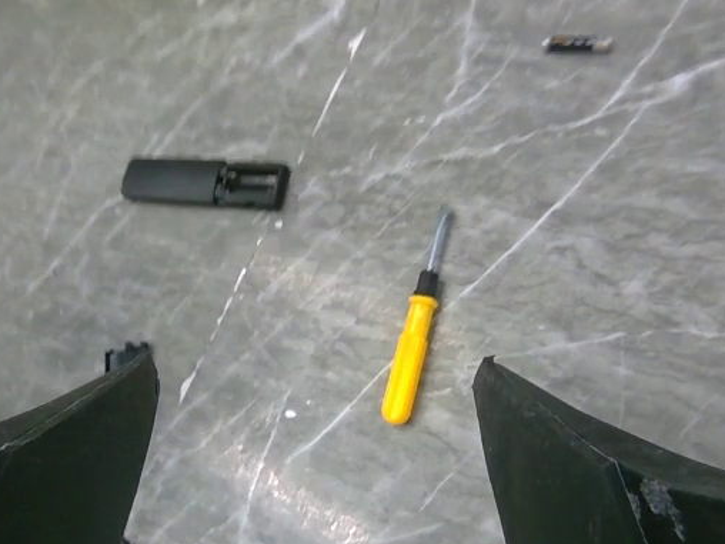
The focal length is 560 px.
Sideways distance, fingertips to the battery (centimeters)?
That's 16.0 centimetres right.
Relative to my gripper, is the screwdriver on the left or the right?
I'd say right.
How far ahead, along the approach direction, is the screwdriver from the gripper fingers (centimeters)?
I'd say 14.8 centimetres.
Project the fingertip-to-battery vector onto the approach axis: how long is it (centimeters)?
30.8 centimetres or so.
